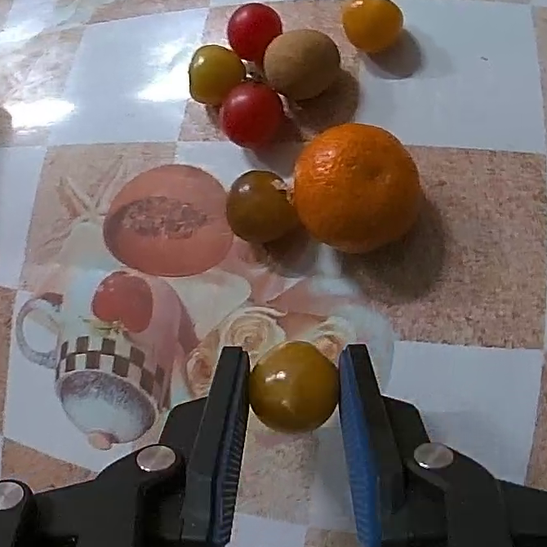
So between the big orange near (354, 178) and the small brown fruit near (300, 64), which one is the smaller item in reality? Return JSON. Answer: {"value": "small brown fruit"}
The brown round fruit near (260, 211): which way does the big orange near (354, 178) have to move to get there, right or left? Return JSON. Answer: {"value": "left"}
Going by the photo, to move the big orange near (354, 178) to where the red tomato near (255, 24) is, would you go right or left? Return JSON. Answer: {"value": "left"}
